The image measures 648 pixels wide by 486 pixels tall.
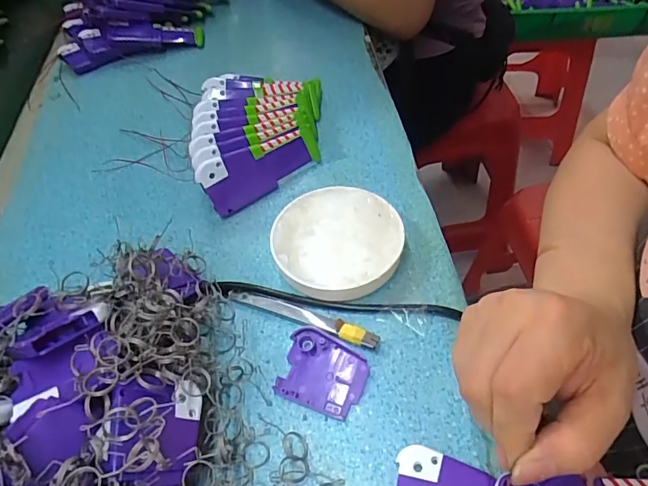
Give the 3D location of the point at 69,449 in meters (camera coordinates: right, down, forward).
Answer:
(-0.140, 0.114, 0.257)

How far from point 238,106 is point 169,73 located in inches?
7.01

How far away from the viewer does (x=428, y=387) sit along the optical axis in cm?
31.9

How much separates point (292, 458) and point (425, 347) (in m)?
0.120

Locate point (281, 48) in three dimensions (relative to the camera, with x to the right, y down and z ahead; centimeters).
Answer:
(-5.5, -26.0, 61.5)

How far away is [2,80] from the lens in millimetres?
696

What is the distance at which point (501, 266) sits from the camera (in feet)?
3.685

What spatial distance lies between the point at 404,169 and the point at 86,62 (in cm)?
44.7

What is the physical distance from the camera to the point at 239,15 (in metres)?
0.680

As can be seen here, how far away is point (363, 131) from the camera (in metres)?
0.492

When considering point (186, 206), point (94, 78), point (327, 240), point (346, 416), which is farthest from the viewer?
point (94, 78)

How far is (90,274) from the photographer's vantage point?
0.404m

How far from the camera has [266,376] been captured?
335 mm

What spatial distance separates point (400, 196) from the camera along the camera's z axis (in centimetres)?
43.0

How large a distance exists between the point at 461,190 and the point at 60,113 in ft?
3.734

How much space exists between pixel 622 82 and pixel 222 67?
1.240 metres

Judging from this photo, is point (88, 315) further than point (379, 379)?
No

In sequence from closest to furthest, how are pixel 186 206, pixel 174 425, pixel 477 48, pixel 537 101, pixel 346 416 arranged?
pixel 174 425 < pixel 346 416 < pixel 186 206 < pixel 477 48 < pixel 537 101

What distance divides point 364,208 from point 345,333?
0.109m

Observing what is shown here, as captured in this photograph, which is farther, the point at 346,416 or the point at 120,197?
the point at 120,197

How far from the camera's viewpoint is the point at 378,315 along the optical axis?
1.150ft

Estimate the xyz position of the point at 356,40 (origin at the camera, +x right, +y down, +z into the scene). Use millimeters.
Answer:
(43, -263, 595)

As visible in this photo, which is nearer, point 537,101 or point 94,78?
point 94,78
